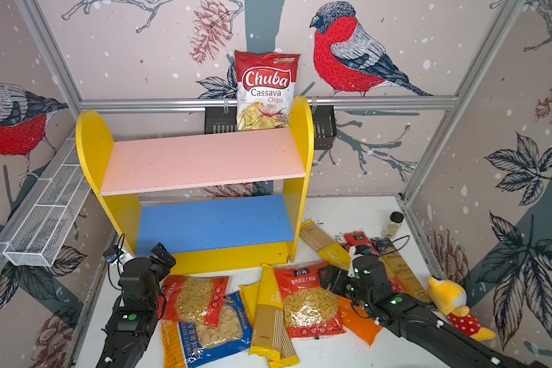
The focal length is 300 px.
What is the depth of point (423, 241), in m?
1.150
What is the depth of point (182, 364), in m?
0.791
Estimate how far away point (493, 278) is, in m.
0.830
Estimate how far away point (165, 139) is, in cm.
84.0
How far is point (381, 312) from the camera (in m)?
0.615
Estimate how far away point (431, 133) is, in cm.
105.4
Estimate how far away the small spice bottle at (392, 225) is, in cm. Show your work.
Endpoints: (385, 238), (400, 212)
True size: about 10.5 cm
Size in pixels = sqrt((400 - 385)^2 + (238 - 212)^2) = 30 px
Distance = focal length * true size / size in pixels = 300 * 10.5 / 30 = 105.0 cm
